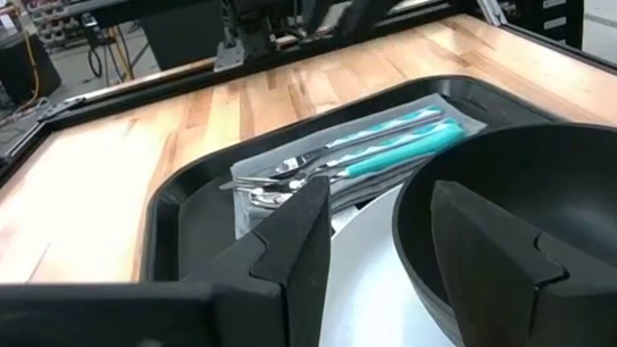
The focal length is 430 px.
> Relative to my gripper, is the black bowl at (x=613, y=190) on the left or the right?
right
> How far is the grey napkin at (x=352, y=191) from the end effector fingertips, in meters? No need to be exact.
0.25
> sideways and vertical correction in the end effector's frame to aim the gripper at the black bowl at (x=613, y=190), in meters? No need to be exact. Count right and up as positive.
[0.14, -0.06]
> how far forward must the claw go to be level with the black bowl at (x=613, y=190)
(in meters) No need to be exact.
0.11
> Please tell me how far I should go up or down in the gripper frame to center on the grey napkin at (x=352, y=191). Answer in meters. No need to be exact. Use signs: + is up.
-0.12
